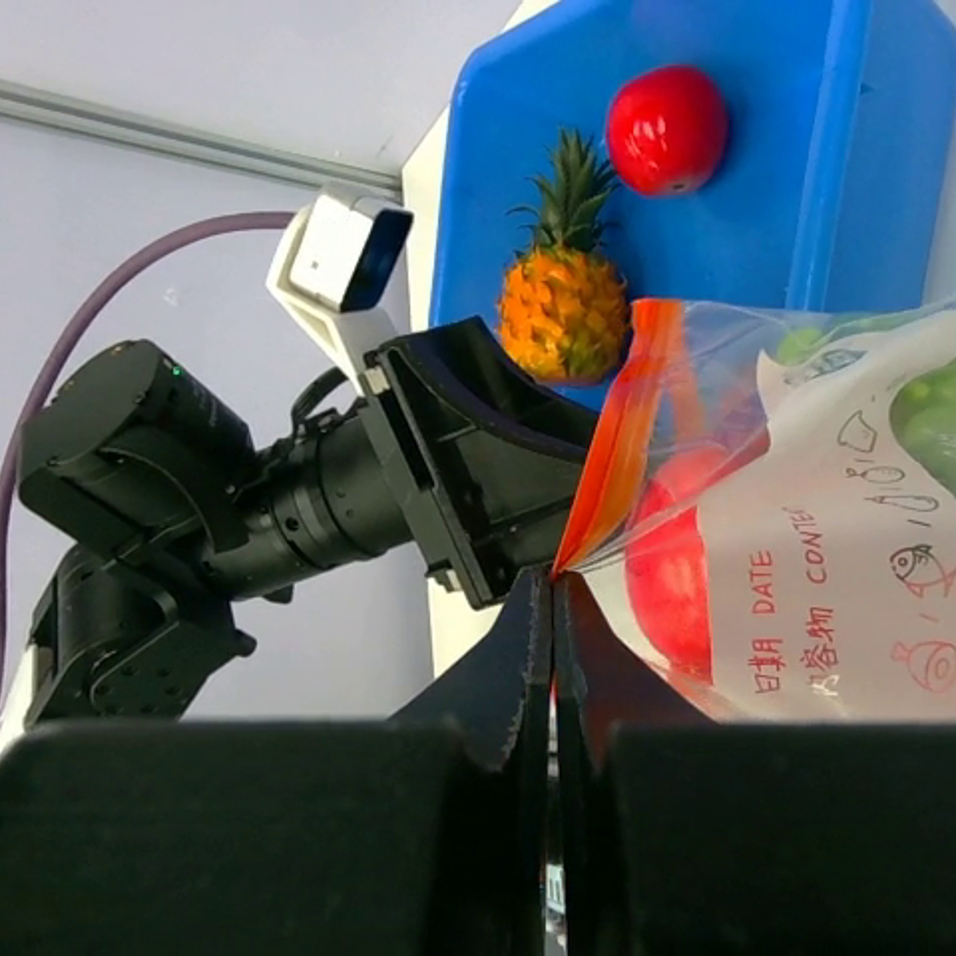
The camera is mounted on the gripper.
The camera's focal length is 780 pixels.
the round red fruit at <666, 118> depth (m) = 0.49
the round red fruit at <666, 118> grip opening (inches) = 3
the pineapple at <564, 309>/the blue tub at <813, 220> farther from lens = pineapple
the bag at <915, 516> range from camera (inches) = 7
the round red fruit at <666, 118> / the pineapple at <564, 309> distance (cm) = 14
